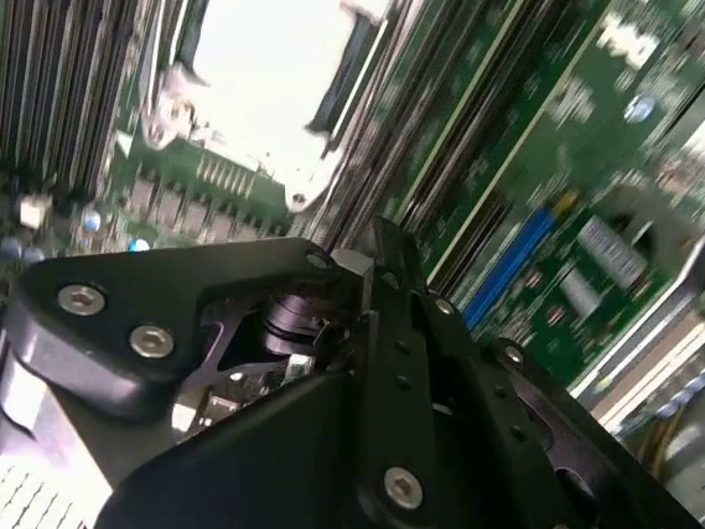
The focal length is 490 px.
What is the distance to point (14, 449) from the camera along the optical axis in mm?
79

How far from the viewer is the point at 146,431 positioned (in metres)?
0.072

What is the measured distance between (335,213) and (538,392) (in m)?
0.105

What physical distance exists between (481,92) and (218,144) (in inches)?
3.67

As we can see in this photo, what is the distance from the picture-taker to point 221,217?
19.2 centimetres

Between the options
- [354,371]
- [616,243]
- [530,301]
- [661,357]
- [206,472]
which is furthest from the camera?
[661,357]

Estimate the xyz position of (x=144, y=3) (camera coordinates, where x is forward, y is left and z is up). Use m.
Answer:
(0.156, 0.066, 0.083)

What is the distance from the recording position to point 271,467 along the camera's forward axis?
0.219ft

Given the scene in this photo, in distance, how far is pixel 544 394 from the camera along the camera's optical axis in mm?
111

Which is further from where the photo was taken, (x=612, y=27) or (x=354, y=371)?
(x=612, y=27)

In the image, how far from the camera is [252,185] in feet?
0.608

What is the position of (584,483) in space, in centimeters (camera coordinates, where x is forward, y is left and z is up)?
(9.9, -4.8, -4.5)

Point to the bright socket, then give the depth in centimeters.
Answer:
[269, 67], 16.0 centimeters

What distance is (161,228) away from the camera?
7.67 inches

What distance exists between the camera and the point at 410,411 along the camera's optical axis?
80 millimetres

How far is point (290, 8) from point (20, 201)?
118 mm

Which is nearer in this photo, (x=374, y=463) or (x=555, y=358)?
(x=374, y=463)

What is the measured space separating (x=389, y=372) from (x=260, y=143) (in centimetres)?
11.4
